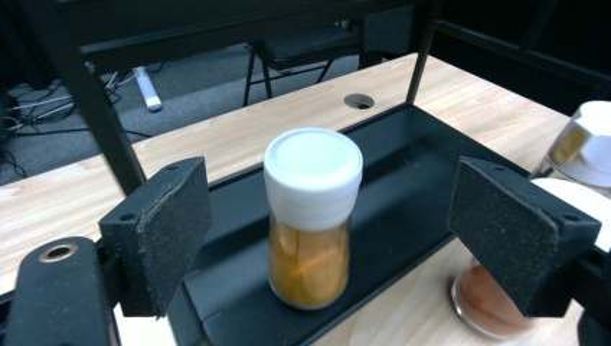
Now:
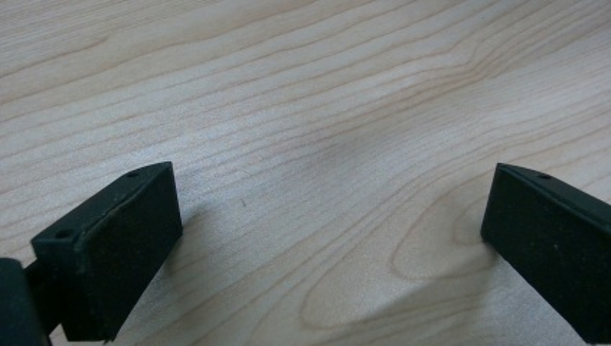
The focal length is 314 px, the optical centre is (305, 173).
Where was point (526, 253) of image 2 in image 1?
on the gripper
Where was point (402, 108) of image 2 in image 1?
out of view
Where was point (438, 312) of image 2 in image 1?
out of view
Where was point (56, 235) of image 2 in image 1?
on the gripper
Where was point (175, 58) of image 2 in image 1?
out of view
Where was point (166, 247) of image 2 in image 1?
on the gripper
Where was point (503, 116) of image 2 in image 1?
out of view
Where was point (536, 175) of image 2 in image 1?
on the gripper
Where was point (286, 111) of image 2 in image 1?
out of view
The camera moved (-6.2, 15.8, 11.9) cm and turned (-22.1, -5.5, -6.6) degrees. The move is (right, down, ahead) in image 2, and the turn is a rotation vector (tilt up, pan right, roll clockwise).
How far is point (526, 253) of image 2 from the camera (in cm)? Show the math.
Match in image 1: it moves with the camera, so can't triangulate
Depth ≈ 7.2 cm
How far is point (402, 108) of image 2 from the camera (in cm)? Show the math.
Match in image 1: out of view, so can't triangulate
Depth ≈ 11.4 cm
